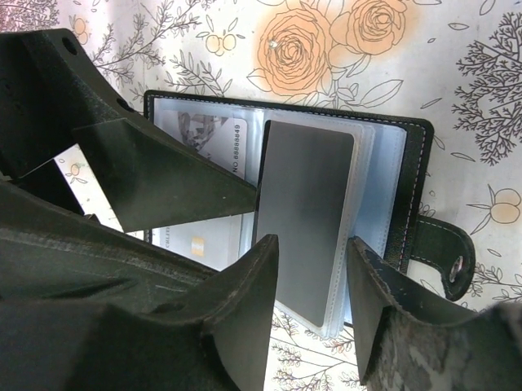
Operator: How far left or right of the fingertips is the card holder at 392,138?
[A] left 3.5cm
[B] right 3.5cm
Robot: B
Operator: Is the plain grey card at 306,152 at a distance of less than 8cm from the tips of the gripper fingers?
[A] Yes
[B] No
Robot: A
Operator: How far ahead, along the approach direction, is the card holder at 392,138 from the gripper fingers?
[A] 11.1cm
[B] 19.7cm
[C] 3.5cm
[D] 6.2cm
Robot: C
